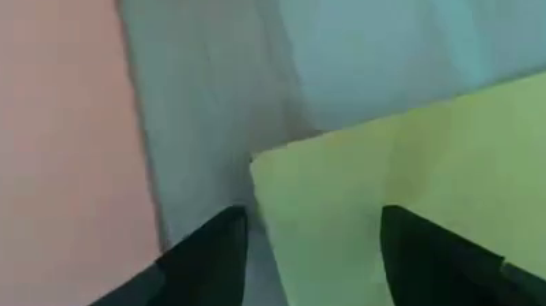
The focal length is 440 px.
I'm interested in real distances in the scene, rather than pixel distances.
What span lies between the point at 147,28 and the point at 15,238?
63 millimetres

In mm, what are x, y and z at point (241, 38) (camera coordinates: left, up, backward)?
(8, 29, -114)

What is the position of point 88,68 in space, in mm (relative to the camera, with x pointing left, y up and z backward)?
(47, 21, -113)

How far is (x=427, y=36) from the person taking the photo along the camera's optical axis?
0.373ft

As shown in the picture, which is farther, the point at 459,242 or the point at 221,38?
the point at 221,38

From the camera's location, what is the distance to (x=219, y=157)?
0.112 m

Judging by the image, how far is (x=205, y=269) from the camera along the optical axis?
0.070 m

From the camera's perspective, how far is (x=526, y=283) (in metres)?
0.068

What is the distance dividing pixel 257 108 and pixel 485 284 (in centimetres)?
6.6

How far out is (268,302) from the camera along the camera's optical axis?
11.2 centimetres

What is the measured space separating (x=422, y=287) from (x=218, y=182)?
0.178 feet

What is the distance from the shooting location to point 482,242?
4.40 inches

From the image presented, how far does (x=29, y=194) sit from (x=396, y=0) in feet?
0.346

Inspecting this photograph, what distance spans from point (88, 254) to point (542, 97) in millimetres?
122

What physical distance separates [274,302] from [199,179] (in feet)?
0.120

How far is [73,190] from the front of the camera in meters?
0.111

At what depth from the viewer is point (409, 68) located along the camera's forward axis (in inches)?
4.46

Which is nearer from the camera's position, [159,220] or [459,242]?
[459,242]

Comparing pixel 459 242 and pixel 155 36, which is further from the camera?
pixel 155 36

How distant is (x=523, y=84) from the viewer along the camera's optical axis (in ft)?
0.371

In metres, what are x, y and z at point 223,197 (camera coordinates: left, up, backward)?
(0.012, -0.011, -0.112)
